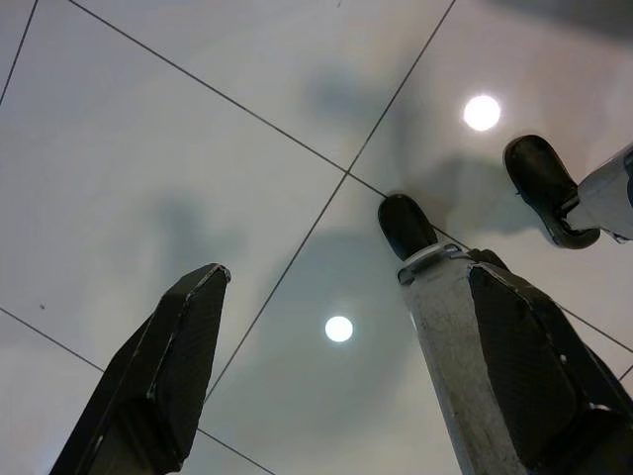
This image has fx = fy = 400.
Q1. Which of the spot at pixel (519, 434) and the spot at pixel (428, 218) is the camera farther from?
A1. The farther one is the spot at pixel (428, 218).

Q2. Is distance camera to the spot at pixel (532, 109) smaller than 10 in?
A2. nope

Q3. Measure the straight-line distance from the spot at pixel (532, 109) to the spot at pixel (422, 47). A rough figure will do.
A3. The distance is about 7 in.

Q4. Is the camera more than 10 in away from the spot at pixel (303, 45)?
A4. yep

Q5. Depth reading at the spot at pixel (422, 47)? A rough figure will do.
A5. Estimated at 23 in.

